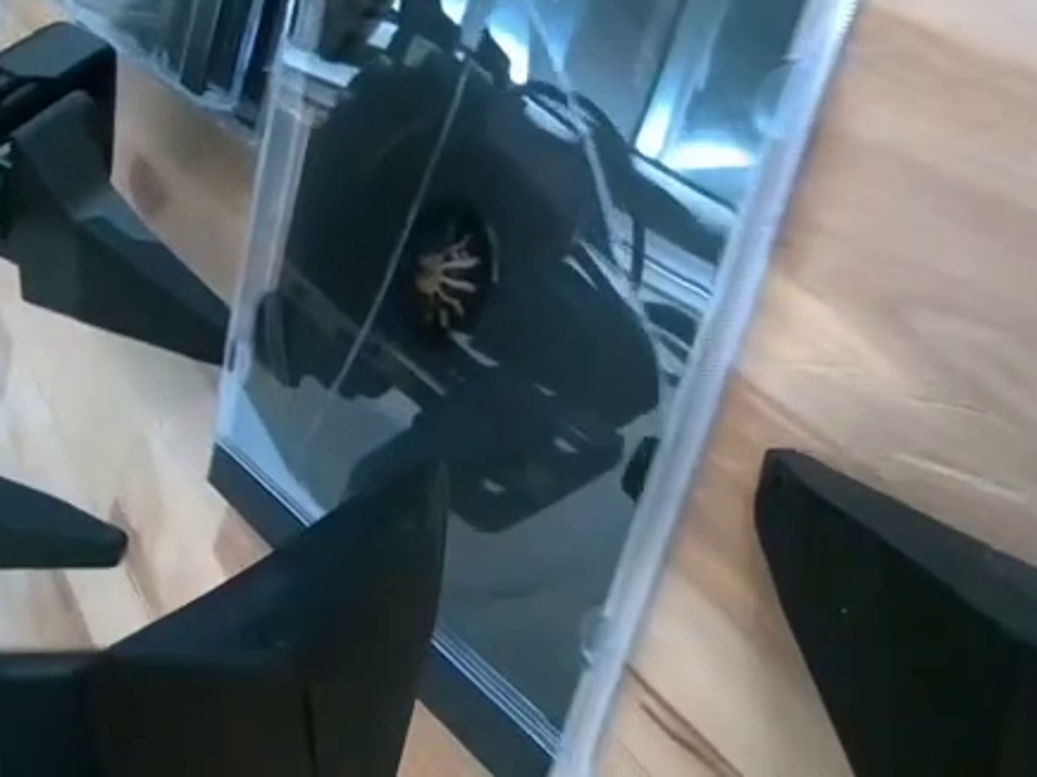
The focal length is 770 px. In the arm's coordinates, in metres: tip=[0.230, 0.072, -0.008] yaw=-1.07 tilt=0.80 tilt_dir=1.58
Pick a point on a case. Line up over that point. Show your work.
Case: pixel (547, 75)
Spot straight below the gripper: (628, 480)
Error right in the image ≈ -0.016 m
Error up in the image ≈ 0.061 m
Image right, in the arm's axes = (cos(yaw), sin(yaw)) = (cos(-1.07), sin(-1.07)) = (0.480, -0.877)
Image up, in the arm's axes = (-sin(yaw), cos(yaw)) = (0.877, 0.480)
Move = error right × image right + error up × image up = -0.016 × (0.480, -0.877) + 0.061 × (0.877, 0.480) = (0.046, 0.043) m
Goal = tip + move = (0.230, 0.072) + (0.046, 0.043) = (0.276, 0.115) m
Distance to move = √(0.046² + 0.043²) = 0.063 m
Lined up to begin with (within 0.02 m)? 0.063 ≥ 0.02, so no
